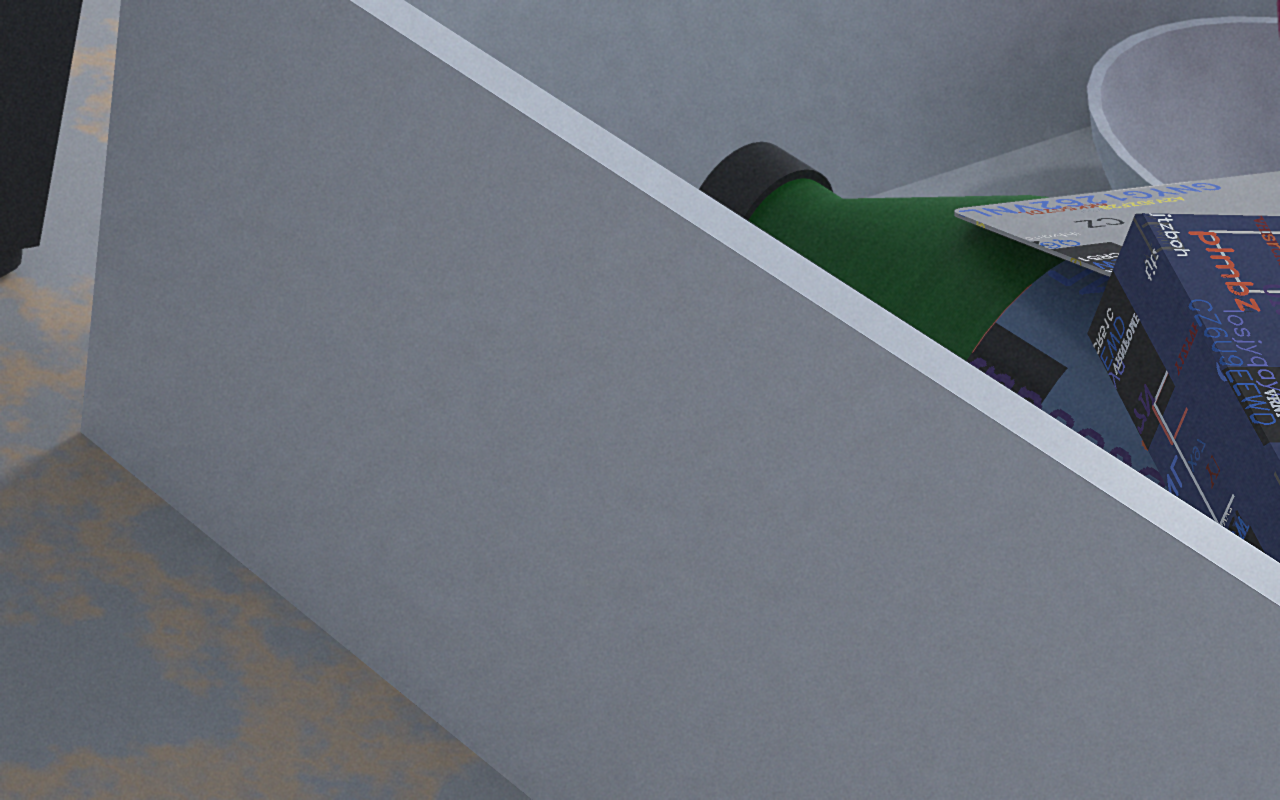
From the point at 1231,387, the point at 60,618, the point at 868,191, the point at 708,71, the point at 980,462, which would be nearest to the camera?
the point at 980,462

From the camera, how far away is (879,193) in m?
0.838

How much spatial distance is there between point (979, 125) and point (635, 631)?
0.287m

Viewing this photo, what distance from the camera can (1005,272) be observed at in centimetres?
67.4

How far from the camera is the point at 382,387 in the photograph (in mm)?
630

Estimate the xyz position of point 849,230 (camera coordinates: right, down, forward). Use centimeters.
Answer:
(4.1, -3.3, 70.7)

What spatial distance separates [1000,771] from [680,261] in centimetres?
9.3

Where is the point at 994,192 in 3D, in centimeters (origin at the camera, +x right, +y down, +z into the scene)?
(8.2, -4.8, 84.8)

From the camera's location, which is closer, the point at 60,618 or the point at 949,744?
the point at 949,744

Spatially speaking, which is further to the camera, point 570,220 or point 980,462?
point 570,220

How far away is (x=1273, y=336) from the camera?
59.0 centimetres

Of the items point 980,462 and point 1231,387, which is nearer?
point 980,462

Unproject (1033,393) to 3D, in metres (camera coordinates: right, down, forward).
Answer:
(0.071, -0.001, 0.660)

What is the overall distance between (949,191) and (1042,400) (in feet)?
0.631

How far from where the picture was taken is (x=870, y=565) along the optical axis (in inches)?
21.72

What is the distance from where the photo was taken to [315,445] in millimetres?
649

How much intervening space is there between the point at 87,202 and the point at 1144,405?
0.272 meters

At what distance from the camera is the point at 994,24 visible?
83.7cm

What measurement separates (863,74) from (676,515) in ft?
0.821

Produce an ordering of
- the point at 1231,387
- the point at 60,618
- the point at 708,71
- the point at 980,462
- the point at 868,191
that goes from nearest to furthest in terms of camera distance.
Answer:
the point at 980,462
the point at 1231,387
the point at 60,618
the point at 708,71
the point at 868,191

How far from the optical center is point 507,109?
0.587 metres

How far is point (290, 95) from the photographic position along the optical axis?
62.8 centimetres

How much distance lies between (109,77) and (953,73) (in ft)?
0.632
